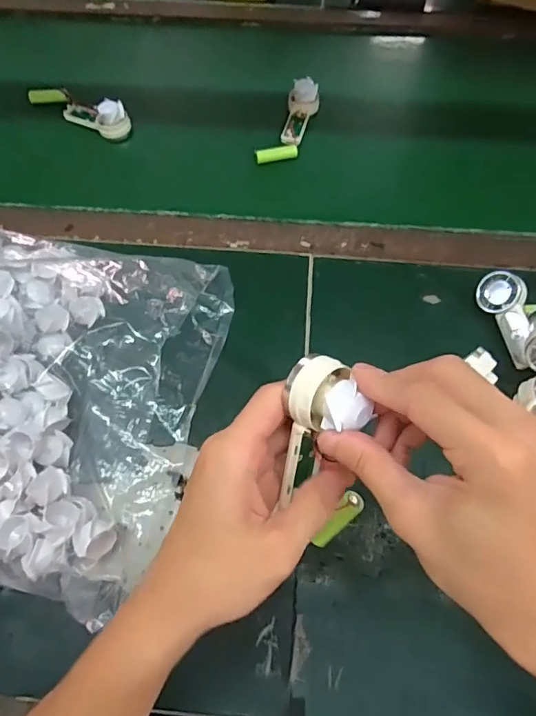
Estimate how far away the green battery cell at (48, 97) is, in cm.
62.0
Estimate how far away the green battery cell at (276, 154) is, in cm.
57.5
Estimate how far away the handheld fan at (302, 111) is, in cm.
60.0
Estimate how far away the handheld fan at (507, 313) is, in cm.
45.0
